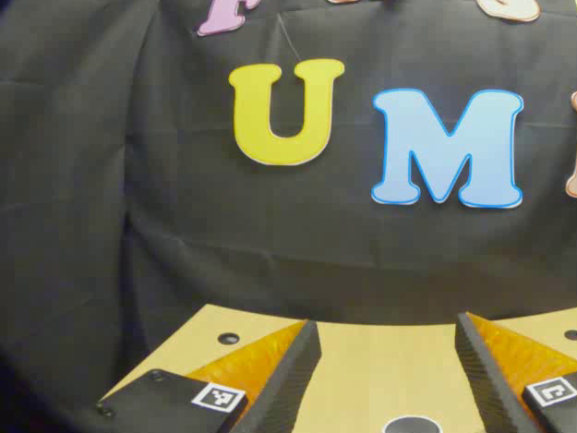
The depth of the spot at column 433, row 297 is 70.9 cm.
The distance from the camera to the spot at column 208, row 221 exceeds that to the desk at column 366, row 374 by 35.5 cm.
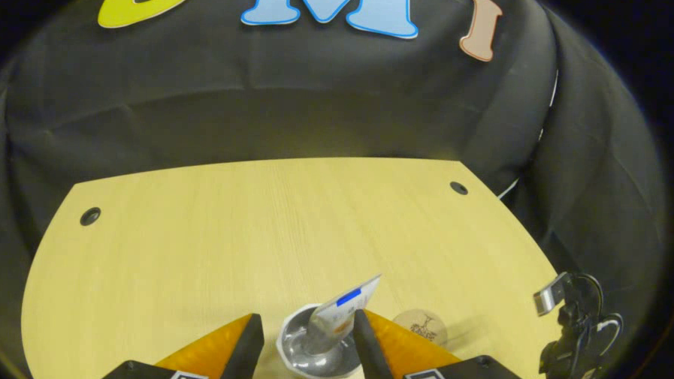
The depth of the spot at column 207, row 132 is 49.1 cm.
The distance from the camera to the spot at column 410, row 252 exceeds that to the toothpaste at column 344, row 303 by 26.0 cm.
